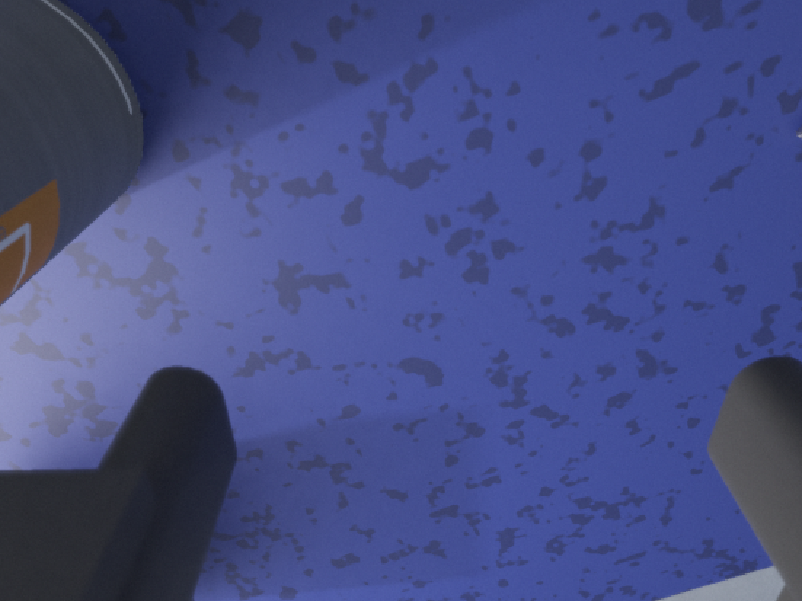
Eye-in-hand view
The lateral shift required before the jaws line up with the surface at x=272, y=528 is 2.9 inches to the left.
From the fingertips, the distance to the surface at x=422, y=284 comes to 4.8 inches.
Projected onto the approach axis, the distance from the fingertips to the surface at x=272, y=528 comes to 4.4 inches.
